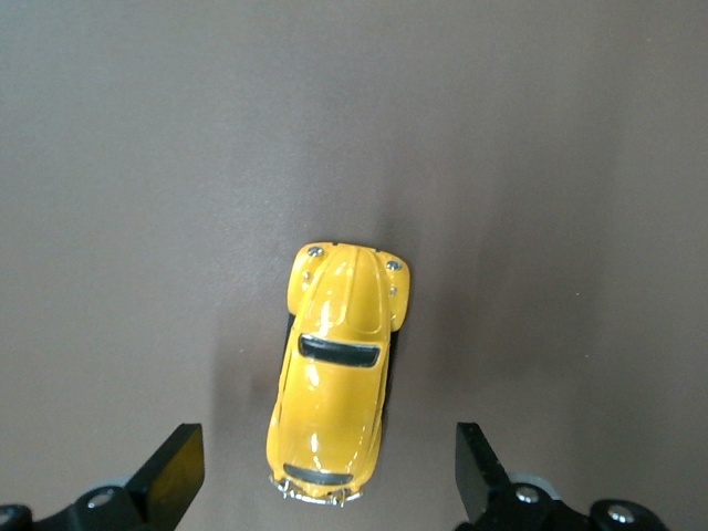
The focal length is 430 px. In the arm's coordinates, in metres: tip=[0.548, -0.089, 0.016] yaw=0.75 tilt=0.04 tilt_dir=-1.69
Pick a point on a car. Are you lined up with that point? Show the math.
Car: at (337, 371)
Spot straight below the gripper: (330, 432)
Gap right in the picture ≈ 0.004 m
Gap up in the picture ≈ 0.026 m
Picture right, in the arm's axes = (cos(yaw), sin(yaw)) = (cos(0.75), sin(0.75)) = (0.732, 0.682)
Picture up, in the arm's axes = (-sin(yaw), cos(yaw)) = (-0.682, 0.732)
Move = gap right × picture right + gap up × picture up = 0.004 × (0.732, 0.682) + 0.026 × (-0.682, 0.732) = (-0.015, 0.022) m
Goal = tip + move = (0.548, -0.089) + (-0.015, 0.022) = (0.533, -0.067) m
Length of the move = √((-0.015)² + 0.022²) = 0.027 m
Lined up (within 0.02 m)? 0.027 ≥ 0.02, so no
